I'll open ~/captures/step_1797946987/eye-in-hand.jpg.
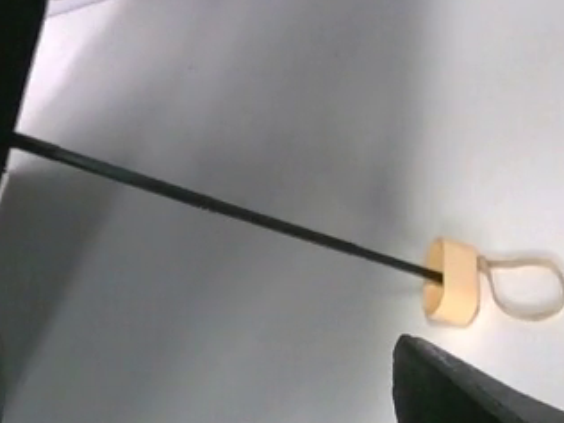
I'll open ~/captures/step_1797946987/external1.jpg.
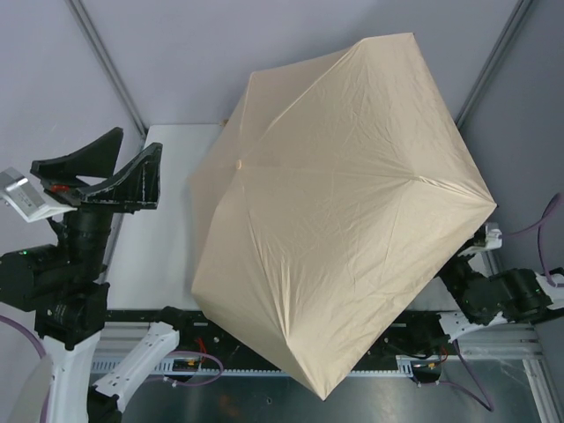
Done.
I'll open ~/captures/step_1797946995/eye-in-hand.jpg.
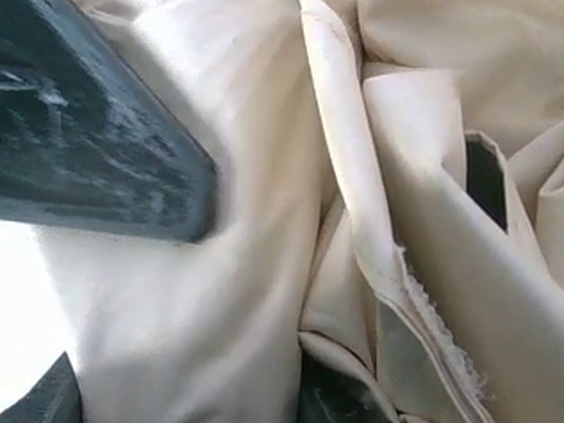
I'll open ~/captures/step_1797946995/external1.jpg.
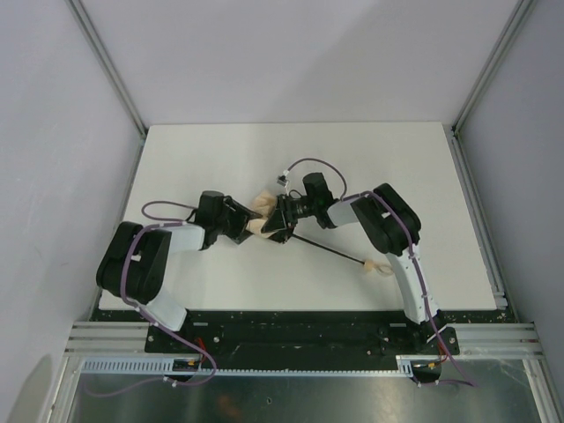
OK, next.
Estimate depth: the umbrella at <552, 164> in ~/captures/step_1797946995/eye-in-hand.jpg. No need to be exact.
14 centimetres.
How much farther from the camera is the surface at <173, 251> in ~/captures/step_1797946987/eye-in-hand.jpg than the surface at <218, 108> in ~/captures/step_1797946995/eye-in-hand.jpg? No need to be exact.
44 centimetres.
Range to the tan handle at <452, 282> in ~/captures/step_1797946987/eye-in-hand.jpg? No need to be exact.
44 centimetres.
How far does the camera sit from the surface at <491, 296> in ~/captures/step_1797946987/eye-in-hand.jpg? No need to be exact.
43 centimetres.
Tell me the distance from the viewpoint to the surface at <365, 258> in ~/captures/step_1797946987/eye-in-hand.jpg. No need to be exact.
44 centimetres.
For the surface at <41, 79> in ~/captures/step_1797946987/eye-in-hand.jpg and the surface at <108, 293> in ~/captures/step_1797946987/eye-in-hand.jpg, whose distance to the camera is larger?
The surface at <41, 79> in ~/captures/step_1797946987/eye-in-hand.jpg.
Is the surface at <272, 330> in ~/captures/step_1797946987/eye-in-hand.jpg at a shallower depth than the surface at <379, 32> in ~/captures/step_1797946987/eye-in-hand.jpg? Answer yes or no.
Yes.
